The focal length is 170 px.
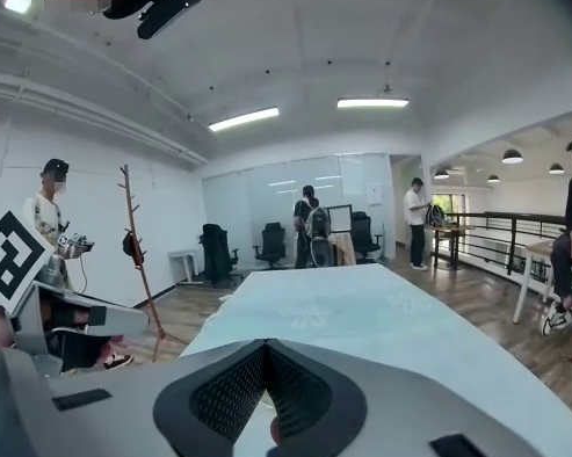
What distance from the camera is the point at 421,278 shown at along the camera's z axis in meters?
2.286

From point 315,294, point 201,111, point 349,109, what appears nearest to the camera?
point 315,294

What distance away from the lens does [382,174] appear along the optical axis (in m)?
3.490

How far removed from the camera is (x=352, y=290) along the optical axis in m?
0.661

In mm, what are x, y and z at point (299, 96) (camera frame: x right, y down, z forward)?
(299, -2537, 3039)

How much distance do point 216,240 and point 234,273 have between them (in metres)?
1.146

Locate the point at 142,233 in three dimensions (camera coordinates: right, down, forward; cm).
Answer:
(-228.9, 2.1, 229.4)

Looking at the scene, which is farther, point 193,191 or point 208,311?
point 193,191

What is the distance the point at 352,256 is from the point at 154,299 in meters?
3.384

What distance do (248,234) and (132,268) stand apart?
2.331 meters

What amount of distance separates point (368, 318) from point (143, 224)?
10.476 feet

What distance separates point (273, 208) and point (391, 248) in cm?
267.6

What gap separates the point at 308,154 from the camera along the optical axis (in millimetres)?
3600

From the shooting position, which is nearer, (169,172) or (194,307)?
(194,307)

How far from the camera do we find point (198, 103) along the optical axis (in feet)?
8.956

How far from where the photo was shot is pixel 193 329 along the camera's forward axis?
1522 mm

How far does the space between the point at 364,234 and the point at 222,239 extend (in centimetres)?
262.5

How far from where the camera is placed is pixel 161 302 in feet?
7.283

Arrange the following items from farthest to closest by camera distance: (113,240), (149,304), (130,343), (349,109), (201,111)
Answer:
(349,109)
(201,111)
(149,304)
(113,240)
(130,343)

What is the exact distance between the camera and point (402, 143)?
3384mm

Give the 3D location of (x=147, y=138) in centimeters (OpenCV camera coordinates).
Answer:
(-205.3, -145.0, 211.7)

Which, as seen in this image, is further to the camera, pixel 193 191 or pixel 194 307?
pixel 193 191

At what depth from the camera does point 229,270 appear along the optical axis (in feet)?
8.878
